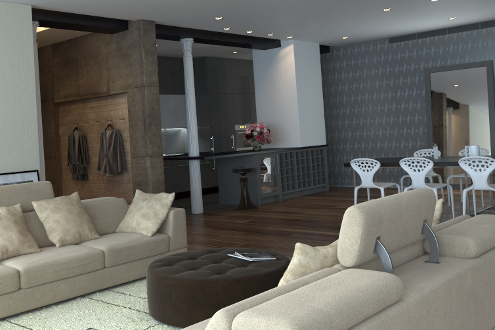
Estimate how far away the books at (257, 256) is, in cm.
427.3
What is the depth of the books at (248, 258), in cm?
426.7
